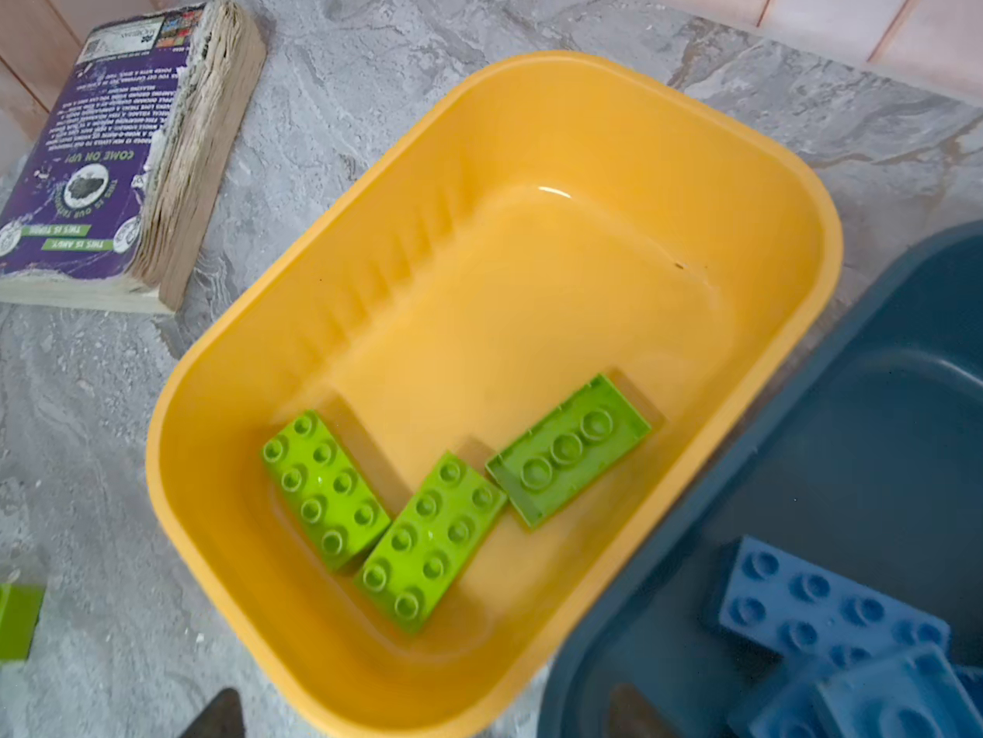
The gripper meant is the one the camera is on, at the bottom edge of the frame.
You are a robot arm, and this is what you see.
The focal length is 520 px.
end effector to the green brick at pixel (596, 426) axial - 131 mm
the green brick at pixel (596, 426) sideways distance from gripper - right: 75 mm
alignment offset from the gripper axis to the yellow tub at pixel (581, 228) - right: 82 mm and up: 50 mm
